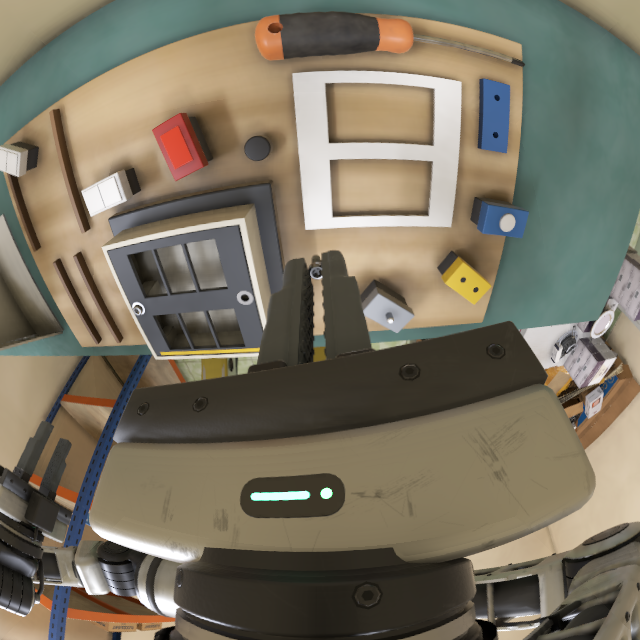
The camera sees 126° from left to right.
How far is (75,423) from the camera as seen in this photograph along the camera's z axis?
1031mm

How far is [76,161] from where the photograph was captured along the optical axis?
6.65 inches

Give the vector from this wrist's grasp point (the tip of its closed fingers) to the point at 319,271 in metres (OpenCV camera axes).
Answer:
(0.001, 0.000, -0.001)

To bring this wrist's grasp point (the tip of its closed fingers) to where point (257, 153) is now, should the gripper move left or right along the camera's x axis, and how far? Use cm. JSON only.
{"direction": "left", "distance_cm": 4.2}

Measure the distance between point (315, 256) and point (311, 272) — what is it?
15mm

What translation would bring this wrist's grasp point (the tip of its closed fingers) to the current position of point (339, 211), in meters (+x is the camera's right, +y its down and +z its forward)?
(0.017, -0.061, 0.069)

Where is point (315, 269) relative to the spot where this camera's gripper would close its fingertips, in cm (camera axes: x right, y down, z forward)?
(-0.1, -0.1, 0.0)

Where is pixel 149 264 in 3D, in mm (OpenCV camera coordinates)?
(-150, -49, 223)

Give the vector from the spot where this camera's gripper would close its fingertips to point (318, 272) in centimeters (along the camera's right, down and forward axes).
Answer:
(0.1, 0.1, 0.1)

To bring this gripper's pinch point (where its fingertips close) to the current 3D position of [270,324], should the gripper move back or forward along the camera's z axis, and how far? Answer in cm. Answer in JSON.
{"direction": "back", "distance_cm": 4.4}

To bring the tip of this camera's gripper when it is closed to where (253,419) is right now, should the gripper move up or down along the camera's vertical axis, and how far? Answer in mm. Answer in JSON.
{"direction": "down", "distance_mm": 47}

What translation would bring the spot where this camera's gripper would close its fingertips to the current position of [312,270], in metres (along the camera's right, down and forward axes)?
(-0.002, 0.000, -0.003)

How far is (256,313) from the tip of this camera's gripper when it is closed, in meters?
0.09

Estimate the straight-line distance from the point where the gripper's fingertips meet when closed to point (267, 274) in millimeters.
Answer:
96

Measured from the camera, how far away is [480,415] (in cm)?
4.6

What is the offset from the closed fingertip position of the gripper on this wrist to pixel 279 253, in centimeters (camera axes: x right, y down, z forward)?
(-3.1, -2.7, 7.5)

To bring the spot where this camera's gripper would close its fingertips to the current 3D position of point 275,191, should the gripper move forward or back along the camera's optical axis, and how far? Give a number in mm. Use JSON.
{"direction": "forward", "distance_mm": 58}

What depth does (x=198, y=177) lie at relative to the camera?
0.645 feet
